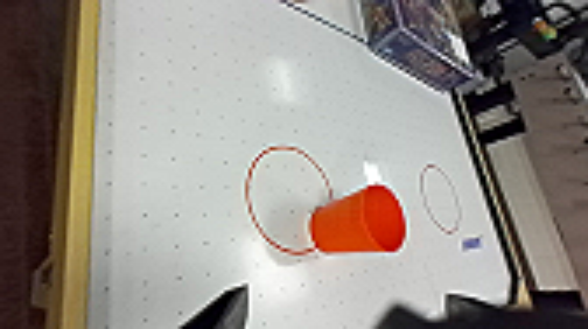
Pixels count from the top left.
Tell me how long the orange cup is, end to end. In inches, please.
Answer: 4.0 inches.
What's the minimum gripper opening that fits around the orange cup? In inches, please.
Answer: 2.2 inches.
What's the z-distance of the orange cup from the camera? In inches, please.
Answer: 12.2 inches.
